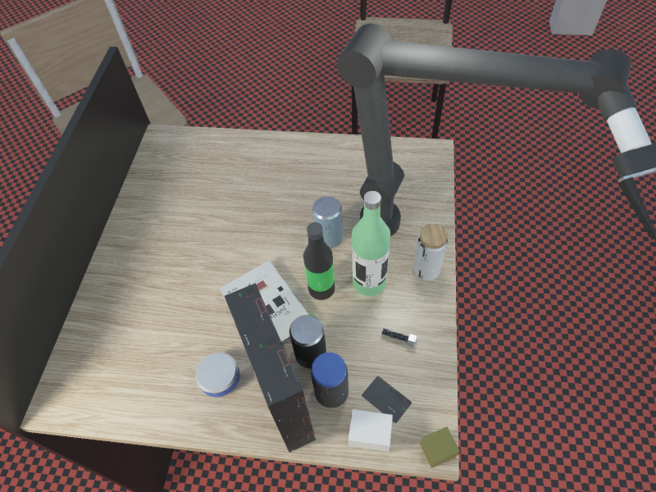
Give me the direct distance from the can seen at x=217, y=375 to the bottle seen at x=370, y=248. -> 15.5 inches
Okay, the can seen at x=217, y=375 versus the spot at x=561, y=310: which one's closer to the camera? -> Going with the can seen at x=217, y=375.
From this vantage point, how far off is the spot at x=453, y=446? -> I'd estimate 37.3 inches.
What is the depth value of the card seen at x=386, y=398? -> About 41.5 inches from the camera.
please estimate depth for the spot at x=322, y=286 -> Roughly 44.6 inches from the viewpoint.
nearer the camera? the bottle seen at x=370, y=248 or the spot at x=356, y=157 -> The bottle seen at x=370, y=248 is closer.
